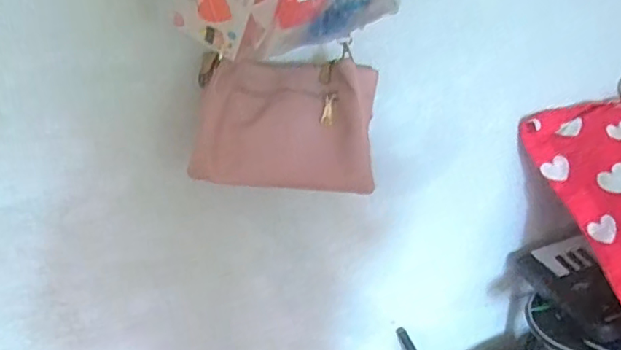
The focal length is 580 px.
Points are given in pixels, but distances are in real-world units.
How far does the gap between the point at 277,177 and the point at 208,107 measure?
0.122 m

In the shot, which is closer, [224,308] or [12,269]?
[12,269]

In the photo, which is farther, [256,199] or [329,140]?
[256,199]

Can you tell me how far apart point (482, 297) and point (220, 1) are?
83.4 centimetres

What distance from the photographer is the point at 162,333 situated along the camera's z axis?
92.8cm

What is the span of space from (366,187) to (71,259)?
0.426 m

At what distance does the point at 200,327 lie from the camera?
0.954m

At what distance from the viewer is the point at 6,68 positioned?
0.672 metres

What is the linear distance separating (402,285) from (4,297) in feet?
2.155

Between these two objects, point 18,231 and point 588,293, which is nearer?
point 18,231

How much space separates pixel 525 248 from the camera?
108.2 centimetres

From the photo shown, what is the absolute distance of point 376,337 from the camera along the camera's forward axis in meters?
1.098

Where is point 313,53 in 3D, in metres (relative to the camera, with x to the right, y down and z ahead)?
(0.003, -0.165, 0.784)

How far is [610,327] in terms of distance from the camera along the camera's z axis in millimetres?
943

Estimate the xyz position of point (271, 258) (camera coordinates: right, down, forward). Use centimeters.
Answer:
(-6.4, 13.6, 94.1)

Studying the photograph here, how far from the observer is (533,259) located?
105.9 cm

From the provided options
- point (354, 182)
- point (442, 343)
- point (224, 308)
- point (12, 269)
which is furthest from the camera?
point (442, 343)

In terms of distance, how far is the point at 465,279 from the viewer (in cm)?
112.6

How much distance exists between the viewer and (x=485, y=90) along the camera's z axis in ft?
3.296

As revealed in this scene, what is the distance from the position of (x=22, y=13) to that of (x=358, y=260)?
2.107 feet

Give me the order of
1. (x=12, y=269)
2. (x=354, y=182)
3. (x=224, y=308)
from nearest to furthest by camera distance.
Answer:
(x=354, y=182)
(x=12, y=269)
(x=224, y=308)

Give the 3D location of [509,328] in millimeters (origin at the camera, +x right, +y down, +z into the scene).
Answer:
(413, 318, 1195)

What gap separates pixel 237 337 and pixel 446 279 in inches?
16.20
